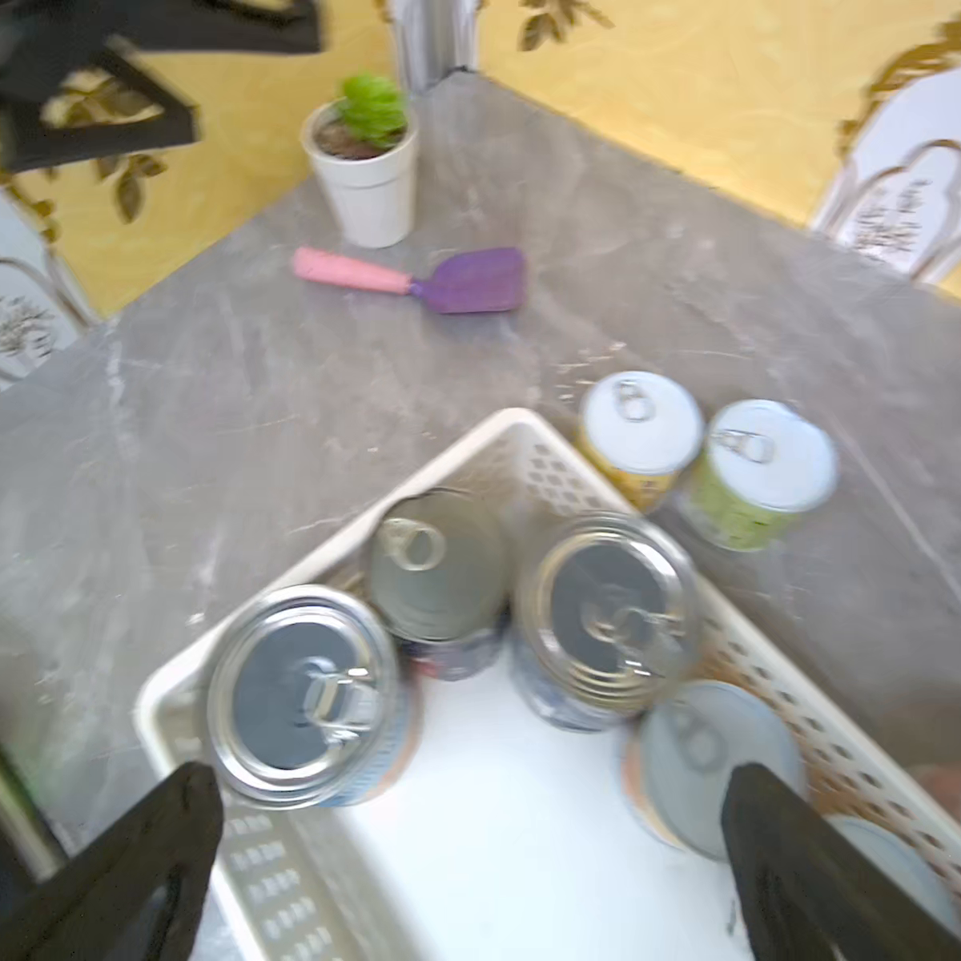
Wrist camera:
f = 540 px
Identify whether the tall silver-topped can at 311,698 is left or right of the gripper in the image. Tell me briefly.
Left, judging by the image.

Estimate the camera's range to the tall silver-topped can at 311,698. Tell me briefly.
About 233 millimeters from the camera.

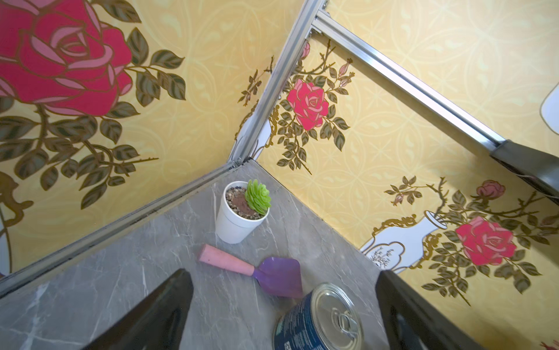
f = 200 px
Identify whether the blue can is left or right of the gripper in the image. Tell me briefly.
Right, judging by the image.

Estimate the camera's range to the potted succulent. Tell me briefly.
About 353 millimeters from the camera.

